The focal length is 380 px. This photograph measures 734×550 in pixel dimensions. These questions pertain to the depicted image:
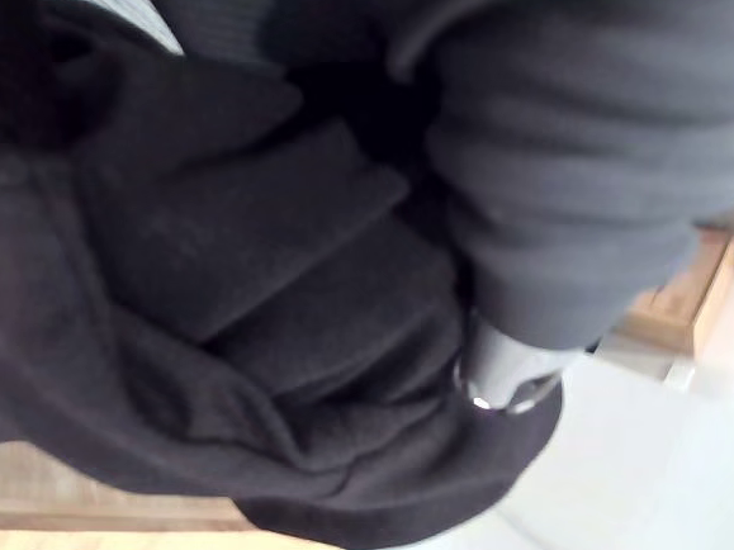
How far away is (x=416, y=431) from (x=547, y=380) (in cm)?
3.2

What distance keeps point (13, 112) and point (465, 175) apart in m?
0.078

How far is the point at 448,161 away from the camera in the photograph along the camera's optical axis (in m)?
0.062

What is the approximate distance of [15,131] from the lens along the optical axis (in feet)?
0.227

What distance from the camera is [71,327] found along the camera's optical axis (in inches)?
3.18

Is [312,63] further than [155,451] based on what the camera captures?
Yes

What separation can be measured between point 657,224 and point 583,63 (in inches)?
1.11

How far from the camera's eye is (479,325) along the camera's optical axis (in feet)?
0.249

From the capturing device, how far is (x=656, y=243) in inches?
2.39

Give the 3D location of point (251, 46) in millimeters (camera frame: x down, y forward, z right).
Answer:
(-64, 114, -32)

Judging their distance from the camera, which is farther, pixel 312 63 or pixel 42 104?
pixel 312 63

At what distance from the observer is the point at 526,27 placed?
4.7cm

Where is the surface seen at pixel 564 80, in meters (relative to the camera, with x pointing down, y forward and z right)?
(-0.024, 0.047, 0.025)

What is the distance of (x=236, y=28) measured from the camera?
0.408 ft

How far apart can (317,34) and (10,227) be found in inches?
3.17

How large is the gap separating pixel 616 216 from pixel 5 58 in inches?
4.15

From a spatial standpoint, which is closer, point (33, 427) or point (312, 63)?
point (33, 427)

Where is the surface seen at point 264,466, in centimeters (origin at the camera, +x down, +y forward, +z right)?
(3.8, 7.6, -2.0)

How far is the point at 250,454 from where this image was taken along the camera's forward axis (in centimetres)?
7.5

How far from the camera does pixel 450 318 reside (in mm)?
83

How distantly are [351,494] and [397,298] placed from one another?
0.046 meters
